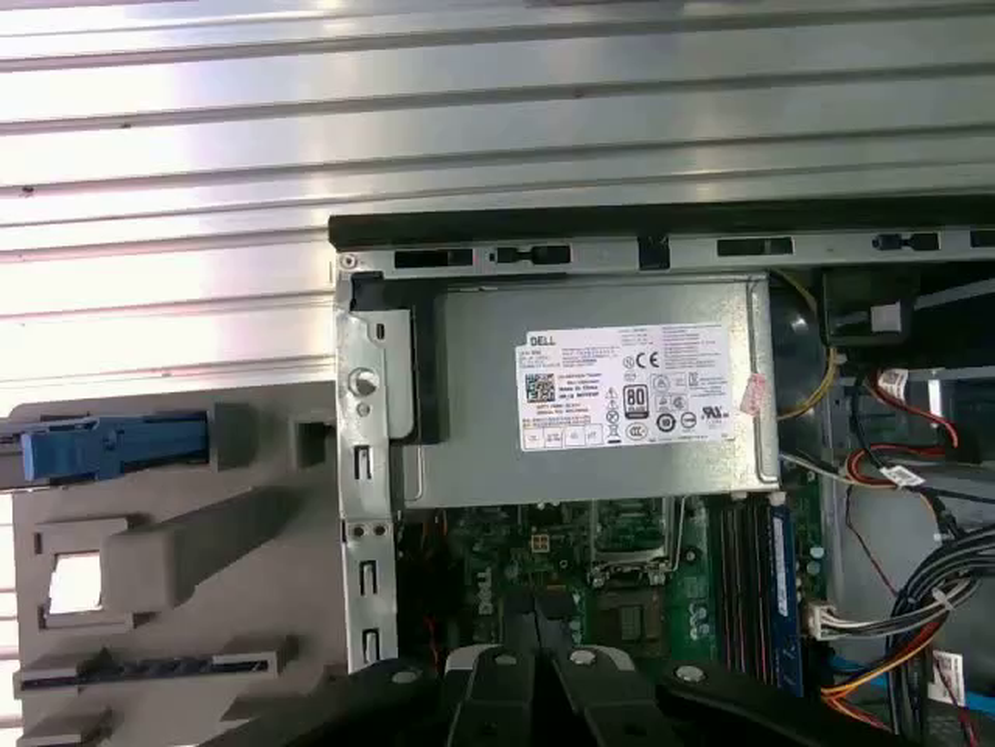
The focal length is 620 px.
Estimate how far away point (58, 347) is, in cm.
37.5
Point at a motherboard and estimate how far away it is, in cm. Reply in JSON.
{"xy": [624, 568], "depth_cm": 35.2}
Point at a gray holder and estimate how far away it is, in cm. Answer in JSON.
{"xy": [188, 585], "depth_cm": 23.8}
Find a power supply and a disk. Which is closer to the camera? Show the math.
Power supply: pixel (474, 413), depth ≈ 21.9 cm
Disk: pixel (112, 445), depth ≈ 24.7 cm
Comparison: 21.9 < 24.7
Closer: power supply
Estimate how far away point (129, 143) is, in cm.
38.1
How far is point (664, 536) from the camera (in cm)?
35.4
